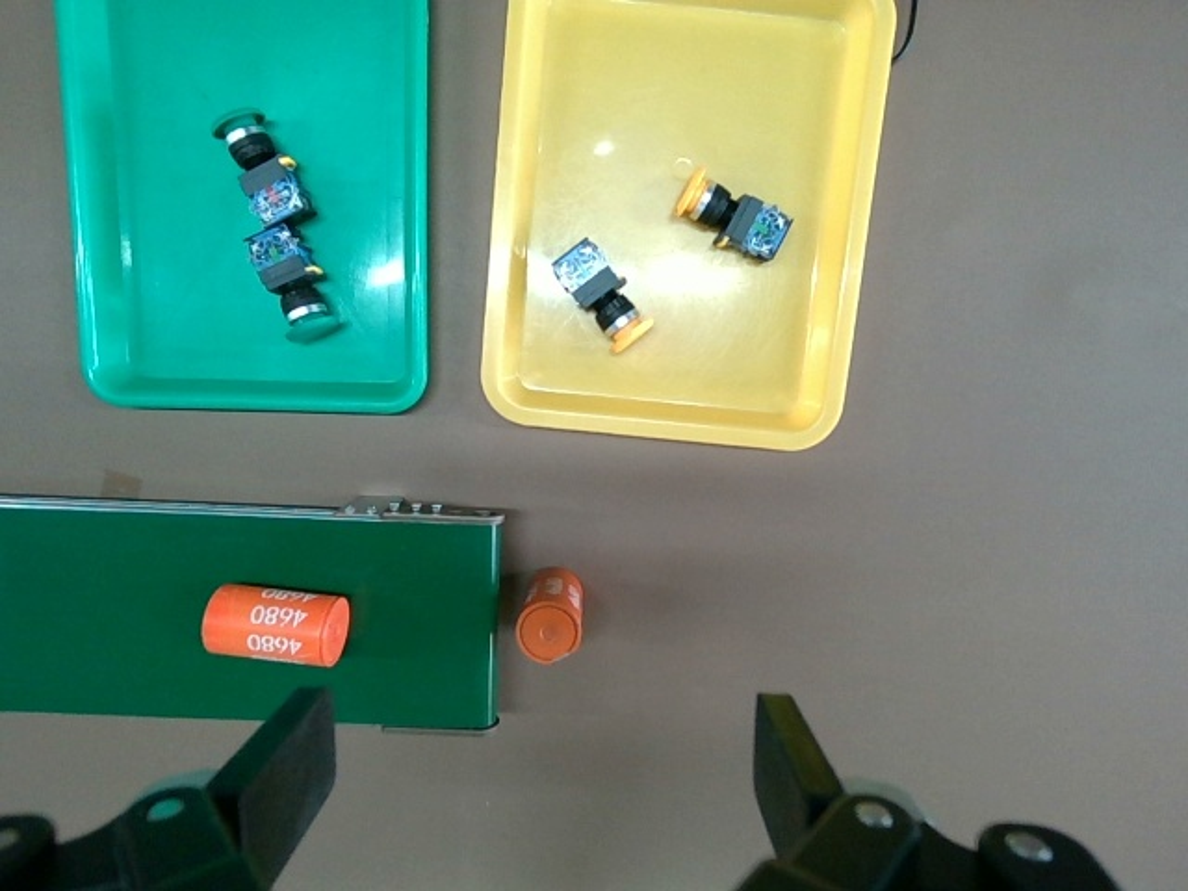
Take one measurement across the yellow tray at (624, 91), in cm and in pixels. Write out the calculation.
Actual size: about 26.4 cm
Edge pixels: (494, 198), (866, 227)
Size in the image = sqrt((866 - 494)^2 + (227 - 198)^2) = 373 px
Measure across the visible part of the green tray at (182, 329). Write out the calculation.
Actual size: about 25.3 cm
Edge pixels: (71, 206), (426, 206)
Size in the image = 426 - 71 = 355 px
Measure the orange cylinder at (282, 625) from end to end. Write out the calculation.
Actual size: about 9.4 cm
Edge pixels: (205, 616), (348, 633)
Size in the image = sqrt((348 - 205)^2 + (633 - 616)^2) = 144 px
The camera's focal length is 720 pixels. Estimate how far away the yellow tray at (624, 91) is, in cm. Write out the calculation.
Depth = focal length * actual size / size in the image = 720 * 26.4 / 373 = 51.0 cm
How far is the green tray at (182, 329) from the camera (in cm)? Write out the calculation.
Depth = focal length * actual size / size in the image = 720 * 25.3 / 355 = 51.3 cm
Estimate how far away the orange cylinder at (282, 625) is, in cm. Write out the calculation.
Depth = focal length * actual size / size in the image = 720 * 9.4 / 144 = 47.0 cm
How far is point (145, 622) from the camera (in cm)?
49.7
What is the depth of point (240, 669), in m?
0.503
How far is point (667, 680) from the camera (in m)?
0.581
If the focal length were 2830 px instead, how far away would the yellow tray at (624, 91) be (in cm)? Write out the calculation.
Depth = focal length * actual size / size in the image = 2830 * 26.4 / 373 = 200.3 cm
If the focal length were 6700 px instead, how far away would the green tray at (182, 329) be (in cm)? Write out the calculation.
Depth = focal length * actual size / size in the image = 6700 * 25.3 / 355 = 477.5 cm
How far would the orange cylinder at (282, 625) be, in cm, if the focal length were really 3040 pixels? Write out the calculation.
Depth = focal length * actual size / size in the image = 3040 * 9.4 / 144 = 198.4 cm
